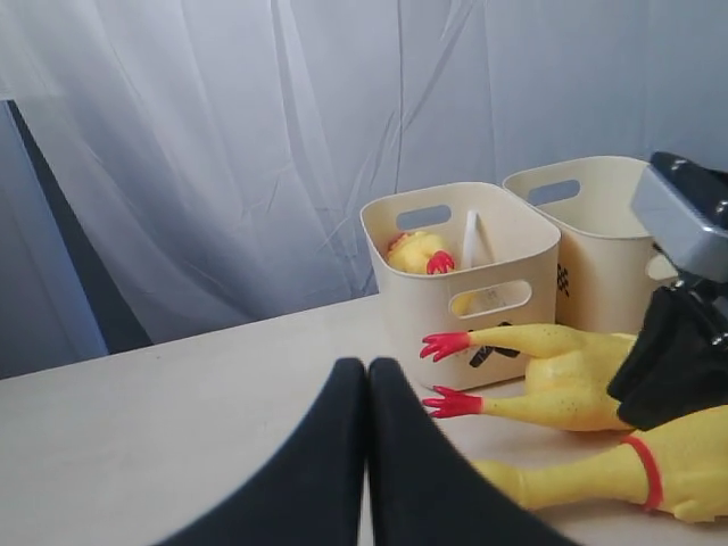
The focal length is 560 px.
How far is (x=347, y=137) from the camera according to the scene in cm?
84.4

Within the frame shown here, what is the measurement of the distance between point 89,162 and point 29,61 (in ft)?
0.517

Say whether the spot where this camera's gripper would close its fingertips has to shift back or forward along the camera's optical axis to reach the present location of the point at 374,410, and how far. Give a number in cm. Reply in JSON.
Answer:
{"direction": "back", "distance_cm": 2.5}

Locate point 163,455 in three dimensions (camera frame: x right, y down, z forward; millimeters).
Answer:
(-196, 204, 555)

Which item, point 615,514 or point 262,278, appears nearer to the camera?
point 615,514

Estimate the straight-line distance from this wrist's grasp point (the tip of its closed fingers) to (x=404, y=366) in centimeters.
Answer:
50.2

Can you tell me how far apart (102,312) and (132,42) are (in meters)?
0.510

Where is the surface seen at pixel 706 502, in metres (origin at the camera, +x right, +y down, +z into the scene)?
(0.234, 0.173, 0.383)

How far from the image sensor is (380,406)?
0.094m

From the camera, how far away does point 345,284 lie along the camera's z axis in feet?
3.175

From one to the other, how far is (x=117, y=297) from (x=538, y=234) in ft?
2.533

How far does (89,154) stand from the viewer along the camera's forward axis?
0.865m

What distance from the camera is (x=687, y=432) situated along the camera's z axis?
407 millimetres

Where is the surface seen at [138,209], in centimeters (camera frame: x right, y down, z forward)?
(-36.3, -6.1, 91.3)

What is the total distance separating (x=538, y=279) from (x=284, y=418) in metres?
0.289

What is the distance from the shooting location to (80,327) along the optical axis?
1051 mm

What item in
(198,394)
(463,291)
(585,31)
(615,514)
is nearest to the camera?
(615,514)

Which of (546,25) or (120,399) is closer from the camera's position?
(120,399)

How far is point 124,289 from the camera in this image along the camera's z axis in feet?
3.341

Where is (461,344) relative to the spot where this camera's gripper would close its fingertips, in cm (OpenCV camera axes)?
(8.4, 5.1, 36.4)

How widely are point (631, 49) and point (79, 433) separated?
2.984 feet

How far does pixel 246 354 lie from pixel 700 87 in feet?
2.668

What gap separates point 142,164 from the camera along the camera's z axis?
2.831 feet

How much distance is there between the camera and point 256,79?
2.603ft

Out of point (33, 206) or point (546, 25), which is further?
point (33, 206)

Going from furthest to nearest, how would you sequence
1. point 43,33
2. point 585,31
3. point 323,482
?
point 585,31 > point 43,33 > point 323,482

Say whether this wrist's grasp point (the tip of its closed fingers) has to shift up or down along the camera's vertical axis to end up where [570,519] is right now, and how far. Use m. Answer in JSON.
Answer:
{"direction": "down", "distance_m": 0.172}
